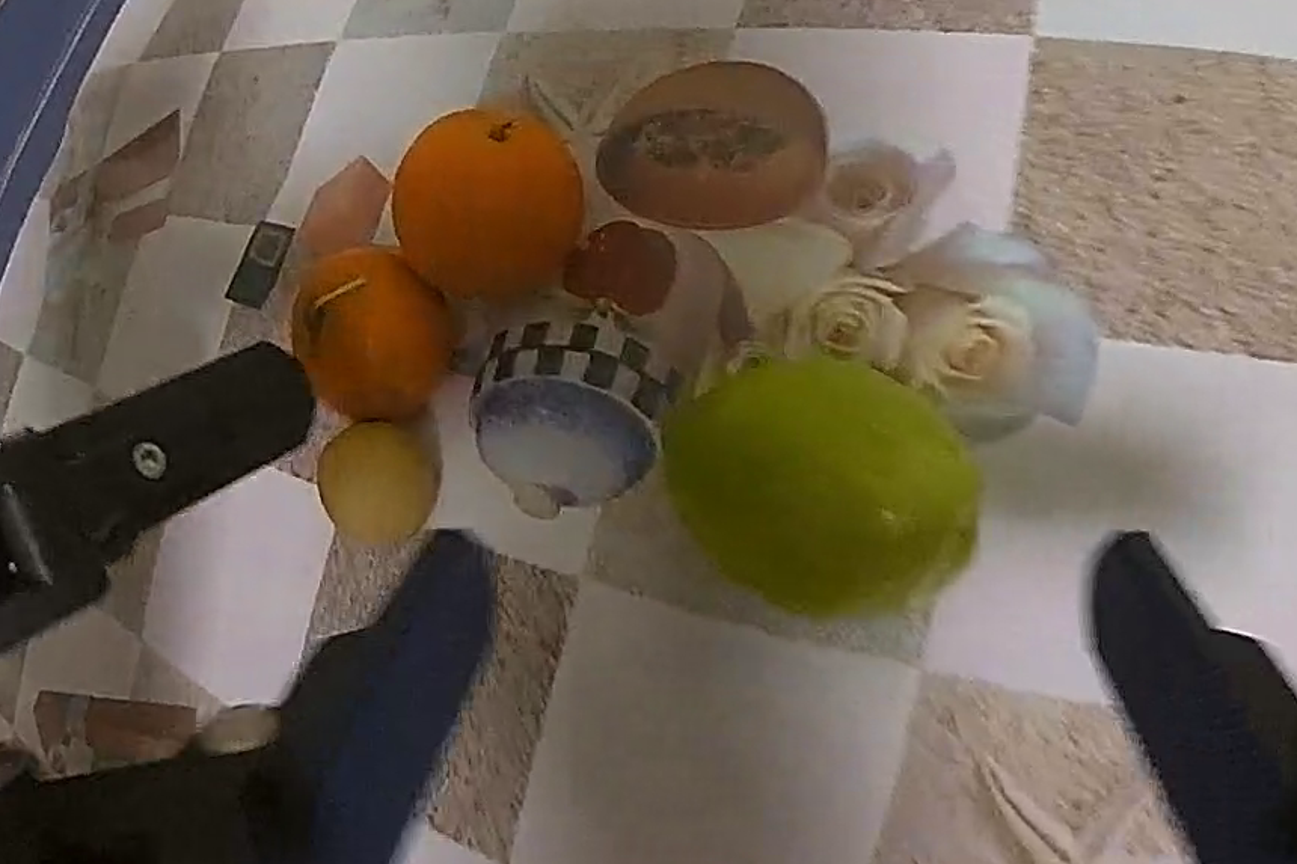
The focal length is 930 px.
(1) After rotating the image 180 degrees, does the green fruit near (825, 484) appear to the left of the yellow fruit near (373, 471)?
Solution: yes
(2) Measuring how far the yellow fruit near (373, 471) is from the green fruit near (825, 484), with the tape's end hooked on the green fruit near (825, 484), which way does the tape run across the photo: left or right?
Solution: left
